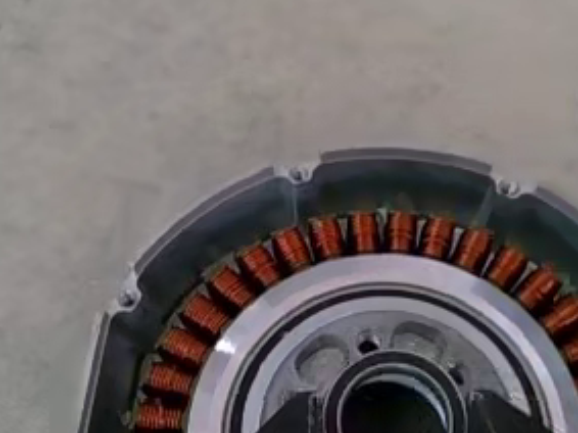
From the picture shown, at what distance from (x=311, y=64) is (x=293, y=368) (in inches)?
3.22

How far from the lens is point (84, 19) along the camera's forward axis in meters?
0.18

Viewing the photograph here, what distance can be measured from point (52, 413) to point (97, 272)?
0.03m

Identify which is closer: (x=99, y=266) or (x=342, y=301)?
(x=342, y=301)

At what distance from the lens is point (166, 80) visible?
17.3 centimetres

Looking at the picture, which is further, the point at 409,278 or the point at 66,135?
the point at 66,135

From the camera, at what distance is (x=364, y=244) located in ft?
0.40

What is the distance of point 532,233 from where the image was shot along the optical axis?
0.13 meters

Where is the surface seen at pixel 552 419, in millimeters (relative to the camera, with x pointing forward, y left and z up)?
(108, -36, -28)

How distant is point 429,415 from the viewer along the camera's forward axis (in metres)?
0.11

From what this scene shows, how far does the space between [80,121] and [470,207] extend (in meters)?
0.08

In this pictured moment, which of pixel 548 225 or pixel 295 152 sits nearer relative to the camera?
pixel 548 225

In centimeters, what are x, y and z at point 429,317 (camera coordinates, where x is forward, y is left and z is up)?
(11.5, -2.0, -1.5)

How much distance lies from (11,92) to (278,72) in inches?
2.20

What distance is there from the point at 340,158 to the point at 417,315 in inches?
1.09

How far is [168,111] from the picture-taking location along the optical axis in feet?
0.55

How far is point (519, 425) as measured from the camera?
87mm

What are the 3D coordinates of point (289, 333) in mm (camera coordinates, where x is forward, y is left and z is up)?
(113, 0, -17)

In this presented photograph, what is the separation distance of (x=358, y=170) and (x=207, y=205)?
0.02 metres

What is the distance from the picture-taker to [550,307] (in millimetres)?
119

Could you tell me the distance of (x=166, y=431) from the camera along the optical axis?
11.0 centimetres
